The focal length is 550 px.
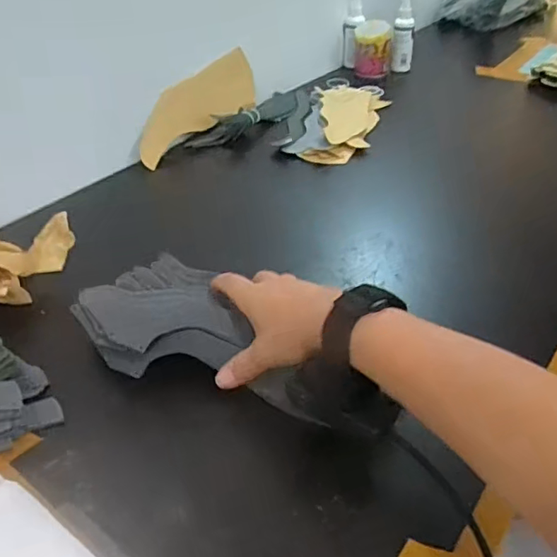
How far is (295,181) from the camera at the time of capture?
797 mm

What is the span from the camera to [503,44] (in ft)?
4.129

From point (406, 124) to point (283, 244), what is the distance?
2.831 ft

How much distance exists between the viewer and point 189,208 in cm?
78.6

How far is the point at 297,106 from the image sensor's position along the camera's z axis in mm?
922

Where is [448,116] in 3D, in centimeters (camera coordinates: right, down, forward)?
(44.3, -42.3, 143.3)

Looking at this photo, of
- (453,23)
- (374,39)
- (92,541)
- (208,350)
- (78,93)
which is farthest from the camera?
(453,23)

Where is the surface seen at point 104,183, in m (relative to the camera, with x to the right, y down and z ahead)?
(-0.234, -0.127, 0.737)

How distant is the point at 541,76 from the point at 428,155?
56.6 centimetres

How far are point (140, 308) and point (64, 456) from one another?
12.8 centimetres

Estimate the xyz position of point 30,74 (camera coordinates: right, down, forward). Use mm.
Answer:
(-315, -260, 700)

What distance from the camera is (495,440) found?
0.271 metres

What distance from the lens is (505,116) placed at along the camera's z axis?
110.6cm

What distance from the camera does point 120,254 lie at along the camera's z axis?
75.2cm

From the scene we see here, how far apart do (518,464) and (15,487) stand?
320 mm

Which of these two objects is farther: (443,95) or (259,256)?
(443,95)

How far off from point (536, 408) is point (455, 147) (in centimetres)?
132.8

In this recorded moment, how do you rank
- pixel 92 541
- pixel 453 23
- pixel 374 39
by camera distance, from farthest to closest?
1. pixel 453 23
2. pixel 374 39
3. pixel 92 541

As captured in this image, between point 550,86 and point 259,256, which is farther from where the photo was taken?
point 550,86

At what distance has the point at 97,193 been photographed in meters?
0.733

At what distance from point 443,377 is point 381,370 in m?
0.040

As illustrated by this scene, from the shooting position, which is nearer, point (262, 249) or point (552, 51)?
point (262, 249)

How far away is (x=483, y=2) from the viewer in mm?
1194
